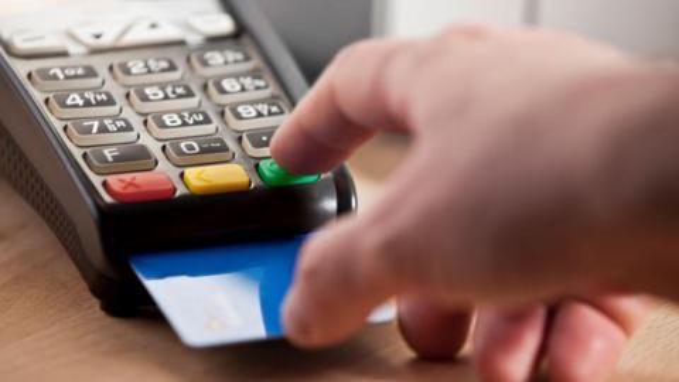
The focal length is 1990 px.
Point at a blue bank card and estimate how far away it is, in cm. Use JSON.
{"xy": [224, 290], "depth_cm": 42.6}
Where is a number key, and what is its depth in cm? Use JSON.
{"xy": [84, 105], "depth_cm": 47.5}
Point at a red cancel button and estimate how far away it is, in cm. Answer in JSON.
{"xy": [139, 187], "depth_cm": 44.3}
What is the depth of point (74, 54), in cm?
50.1
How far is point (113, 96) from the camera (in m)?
0.484
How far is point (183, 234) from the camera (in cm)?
44.2
